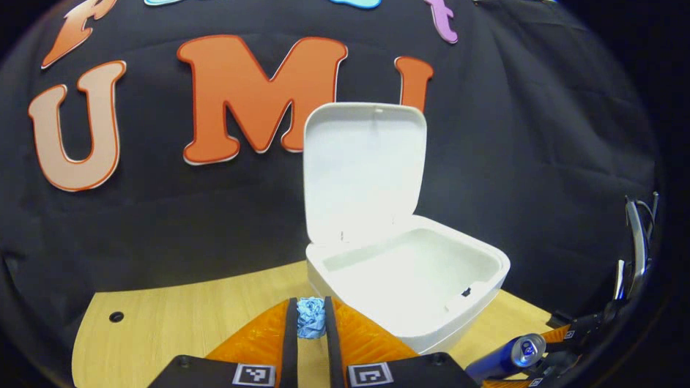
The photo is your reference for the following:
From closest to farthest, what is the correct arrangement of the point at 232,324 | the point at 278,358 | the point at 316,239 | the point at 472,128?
the point at 278,358, the point at 316,239, the point at 232,324, the point at 472,128

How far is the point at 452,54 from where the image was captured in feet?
1.631

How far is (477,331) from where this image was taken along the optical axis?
421 millimetres

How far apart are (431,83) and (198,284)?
93.9 cm

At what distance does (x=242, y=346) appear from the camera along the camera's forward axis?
70 mm

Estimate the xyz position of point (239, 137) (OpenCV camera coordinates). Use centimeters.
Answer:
(-21.2, -13.4, 43.3)

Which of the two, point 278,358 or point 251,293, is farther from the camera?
point 251,293

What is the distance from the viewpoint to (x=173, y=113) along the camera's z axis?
331mm

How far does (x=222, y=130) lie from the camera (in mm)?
404

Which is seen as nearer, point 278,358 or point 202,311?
point 278,358

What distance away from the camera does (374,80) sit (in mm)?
525

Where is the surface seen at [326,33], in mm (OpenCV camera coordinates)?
(-23, -426, 425)

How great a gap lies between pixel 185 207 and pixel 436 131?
2.285 ft

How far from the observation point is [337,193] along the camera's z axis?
28.2 centimetres

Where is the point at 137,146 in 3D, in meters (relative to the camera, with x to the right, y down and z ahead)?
(-0.389, -0.112, 0.308)

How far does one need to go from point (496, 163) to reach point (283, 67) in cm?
64.8

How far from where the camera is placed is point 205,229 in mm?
470

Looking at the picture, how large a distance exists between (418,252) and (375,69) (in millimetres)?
484

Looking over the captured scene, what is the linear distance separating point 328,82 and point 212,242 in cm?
51.7

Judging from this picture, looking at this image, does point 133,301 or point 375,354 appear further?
point 133,301

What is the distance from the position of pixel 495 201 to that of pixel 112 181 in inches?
40.20

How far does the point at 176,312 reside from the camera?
0.410 metres

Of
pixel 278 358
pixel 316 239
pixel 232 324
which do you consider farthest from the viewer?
pixel 232 324
